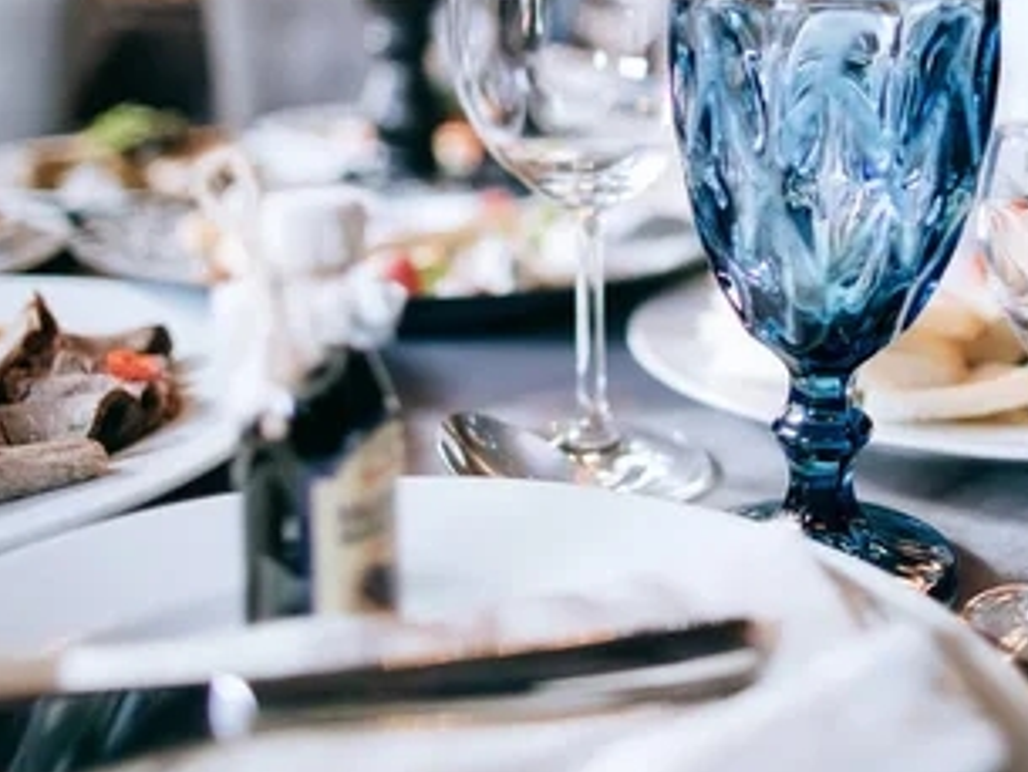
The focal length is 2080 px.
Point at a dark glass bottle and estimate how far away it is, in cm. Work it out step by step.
Pixel: (325, 493)
Endpoints: (305, 615), (348, 348)
Size in the image = √((348 − 305)² + (615 − 348)²) = 270 px
Real size ≈ 6.3 cm
Distance from the camera = focal length × real size / size in the image = 2080 × 6.3 / 270 = 48.5 cm
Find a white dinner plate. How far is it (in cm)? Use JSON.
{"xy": [736, 389], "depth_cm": 71.9}
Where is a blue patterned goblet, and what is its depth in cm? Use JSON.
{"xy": [834, 207], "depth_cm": 59.1}
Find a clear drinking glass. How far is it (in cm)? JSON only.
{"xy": [584, 28], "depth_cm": 72.6}
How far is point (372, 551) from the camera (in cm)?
49.1
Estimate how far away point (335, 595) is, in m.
0.486
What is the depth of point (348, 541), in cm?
48.9
